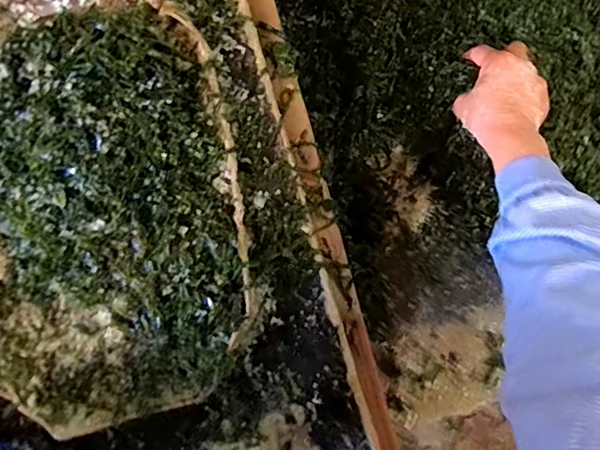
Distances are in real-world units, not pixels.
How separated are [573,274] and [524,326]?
0.045 meters

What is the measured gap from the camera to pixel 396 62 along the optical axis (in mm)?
542

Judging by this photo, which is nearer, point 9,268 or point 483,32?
point 9,268

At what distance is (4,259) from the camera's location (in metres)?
0.433

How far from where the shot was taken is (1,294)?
1.421 feet

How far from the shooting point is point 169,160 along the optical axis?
39.1 cm

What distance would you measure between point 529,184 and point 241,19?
0.269 metres

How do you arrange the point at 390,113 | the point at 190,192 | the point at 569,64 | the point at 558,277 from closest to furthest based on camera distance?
the point at 558,277, the point at 190,192, the point at 569,64, the point at 390,113

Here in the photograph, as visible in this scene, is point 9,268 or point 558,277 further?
point 9,268

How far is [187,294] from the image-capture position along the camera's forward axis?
40.6cm

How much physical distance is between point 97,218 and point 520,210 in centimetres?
31.4

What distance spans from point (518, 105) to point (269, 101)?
0.215m

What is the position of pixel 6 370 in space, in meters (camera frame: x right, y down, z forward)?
(-0.226, 0.111, 0.429)

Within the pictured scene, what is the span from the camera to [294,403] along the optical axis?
43.3 cm

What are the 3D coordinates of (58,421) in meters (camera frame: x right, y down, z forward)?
(-0.183, 0.148, 0.422)

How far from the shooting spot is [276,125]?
1.361ft

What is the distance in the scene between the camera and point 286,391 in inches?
17.02

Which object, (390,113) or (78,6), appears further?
(390,113)

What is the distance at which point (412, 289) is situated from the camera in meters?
0.529

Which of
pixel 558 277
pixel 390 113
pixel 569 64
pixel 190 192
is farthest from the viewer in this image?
pixel 390 113

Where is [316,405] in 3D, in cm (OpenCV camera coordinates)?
(1.6, 14.9, 43.2)

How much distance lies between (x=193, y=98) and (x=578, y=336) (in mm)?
320

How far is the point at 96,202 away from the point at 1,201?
8.1 cm
